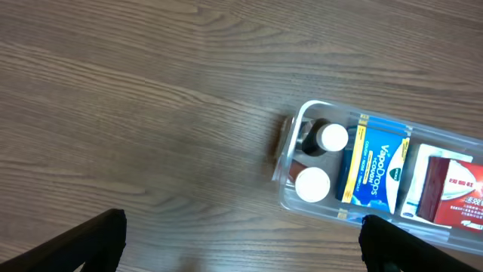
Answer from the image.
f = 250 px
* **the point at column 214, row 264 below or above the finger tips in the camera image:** below
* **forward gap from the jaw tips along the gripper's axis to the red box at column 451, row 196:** 17.8 centimeters
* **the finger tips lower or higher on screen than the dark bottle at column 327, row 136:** lower
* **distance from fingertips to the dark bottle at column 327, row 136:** 19.2 centimeters
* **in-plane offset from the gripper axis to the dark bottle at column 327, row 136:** 9.1 centimeters right and 4.2 centimeters down
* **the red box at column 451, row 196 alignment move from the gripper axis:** 27.0 centimeters right and 13.5 centimeters down
